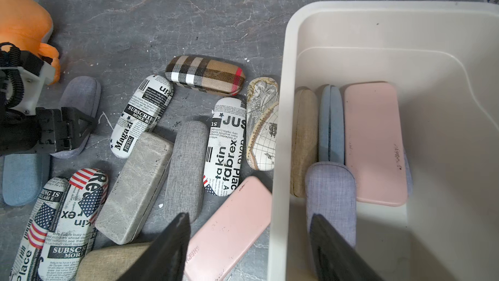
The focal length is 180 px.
Input: how far do I still have to push forward to be even with the storage box at <445, 50>
(in mm)
Output: 160 mm
Input: How should I move — left/right, up/down — so the gripper aims at the storage box at <445, 50> in mm?
Output: Right: 220 mm, then up: 58 mm
Input: With respect to the gripper, is the grey fabric case at <133, 195> located on the left or on the right?
Output: Left
Input: From the tips of the fingers, how far forward along the approach axis is the grey fabric case at <133, 195> in mm?
Output: 148 mm
